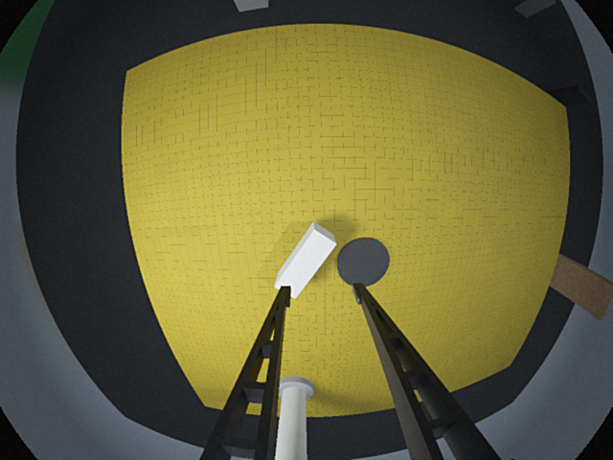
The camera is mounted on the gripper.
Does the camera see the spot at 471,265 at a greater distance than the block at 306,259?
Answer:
Yes.
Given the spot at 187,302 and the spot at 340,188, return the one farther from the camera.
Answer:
It's the spot at 187,302.
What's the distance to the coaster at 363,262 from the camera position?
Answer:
338 mm, roughly.
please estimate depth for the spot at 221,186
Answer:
Close to 313 mm.
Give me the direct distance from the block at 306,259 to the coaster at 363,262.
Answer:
Approximately 102 mm.
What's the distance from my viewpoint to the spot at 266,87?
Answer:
I'd estimate 273 mm.
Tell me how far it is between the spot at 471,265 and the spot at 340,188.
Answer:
Around 309 mm, point to point.
